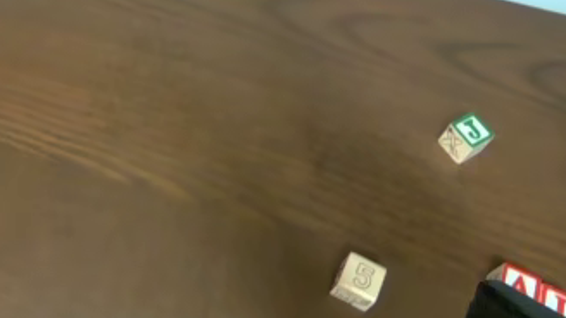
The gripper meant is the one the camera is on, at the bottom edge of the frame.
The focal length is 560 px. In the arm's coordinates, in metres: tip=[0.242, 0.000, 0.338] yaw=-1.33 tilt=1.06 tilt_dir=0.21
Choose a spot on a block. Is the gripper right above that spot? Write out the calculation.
Block: pixel (361, 273)
Going straight down, the gripper lands: below the image
Gap right in the image ≈ 0.145 m
Gap up in the image ≈ 0.114 m
Image right, in the arm's axes = (cos(yaw), sin(yaw)) = (cos(-1.33), sin(-1.33)) = (0.238, -0.971)
Image up, in the arm's axes = (-sin(yaw), cos(yaw)) = (0.971, 0.238)
Move = gap right * image right + gap up * image up = 0.145 * (0.238, -0.971) + 0.114 * (0.971, 0.238) = (0.145, -0.114) m
Goal = tip + move = (0.242, 0.000) + (0.145, -0.114) = (0.387, -0.114) m
Length of the move = sqrt(0.145^2 + (-0.114)^2) = 0.184 m
Lined up (within 0.02 m)? 0.184 >= 0.02, so no
